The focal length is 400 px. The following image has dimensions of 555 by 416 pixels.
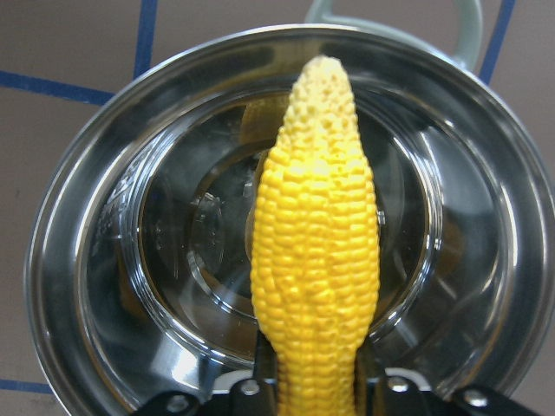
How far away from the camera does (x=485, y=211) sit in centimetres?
20.8

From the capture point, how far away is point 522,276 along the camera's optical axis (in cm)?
19.9

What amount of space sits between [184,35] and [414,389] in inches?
9.55

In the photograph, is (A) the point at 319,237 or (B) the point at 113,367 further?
(B) the point at 113,367

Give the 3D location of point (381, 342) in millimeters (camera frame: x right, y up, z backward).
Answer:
(69, -93, -276)

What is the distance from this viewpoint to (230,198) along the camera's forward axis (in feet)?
0.904

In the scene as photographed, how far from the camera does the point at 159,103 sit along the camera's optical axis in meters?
0.155

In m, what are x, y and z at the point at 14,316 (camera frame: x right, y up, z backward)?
(-0.206, -0.085, -0.308)

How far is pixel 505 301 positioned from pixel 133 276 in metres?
0.216

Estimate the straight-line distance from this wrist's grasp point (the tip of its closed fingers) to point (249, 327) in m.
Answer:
0.145

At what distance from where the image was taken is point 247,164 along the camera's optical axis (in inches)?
10.56

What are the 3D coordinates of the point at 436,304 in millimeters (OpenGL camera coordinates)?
(98, -61, -253)

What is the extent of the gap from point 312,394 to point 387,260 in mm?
166

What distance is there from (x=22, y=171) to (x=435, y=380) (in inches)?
11.81

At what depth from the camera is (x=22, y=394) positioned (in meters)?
0.328

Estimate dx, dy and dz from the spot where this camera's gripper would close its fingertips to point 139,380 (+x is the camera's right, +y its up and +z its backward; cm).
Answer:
(-8.7, -3.3, -5.1)

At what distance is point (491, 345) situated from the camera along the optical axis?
21.2 cm

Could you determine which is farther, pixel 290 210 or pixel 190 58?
pixel 190 58

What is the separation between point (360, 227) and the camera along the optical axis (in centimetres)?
12.5

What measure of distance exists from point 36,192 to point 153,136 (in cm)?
16.8

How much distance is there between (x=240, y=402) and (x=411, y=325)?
18.8 centimetres

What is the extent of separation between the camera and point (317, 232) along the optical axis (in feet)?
0.401

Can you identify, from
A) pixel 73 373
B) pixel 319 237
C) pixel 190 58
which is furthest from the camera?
pixel 73 373

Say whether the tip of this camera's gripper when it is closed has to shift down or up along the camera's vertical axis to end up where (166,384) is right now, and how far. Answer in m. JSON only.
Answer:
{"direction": "down", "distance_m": 0.042}

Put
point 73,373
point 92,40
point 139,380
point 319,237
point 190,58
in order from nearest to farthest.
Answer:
point 319,237 < point 190,58 < point 73,373 < point 139,380 < point 92,40

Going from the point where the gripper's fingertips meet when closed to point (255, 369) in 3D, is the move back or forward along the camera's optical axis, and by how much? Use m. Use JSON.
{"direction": "back", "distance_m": 0.035}

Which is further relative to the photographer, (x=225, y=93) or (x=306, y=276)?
(x=225, y=93)
